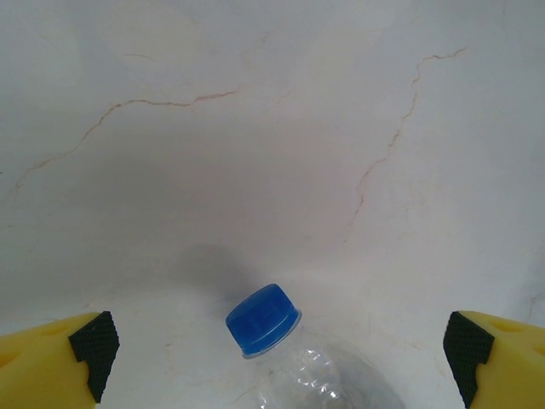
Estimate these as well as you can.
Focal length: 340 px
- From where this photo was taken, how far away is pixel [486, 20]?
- 323 millimeters
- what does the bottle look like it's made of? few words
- clear plastic
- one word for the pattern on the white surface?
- veined
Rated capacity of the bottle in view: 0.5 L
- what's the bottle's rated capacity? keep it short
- 0.5 L
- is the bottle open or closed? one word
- closed
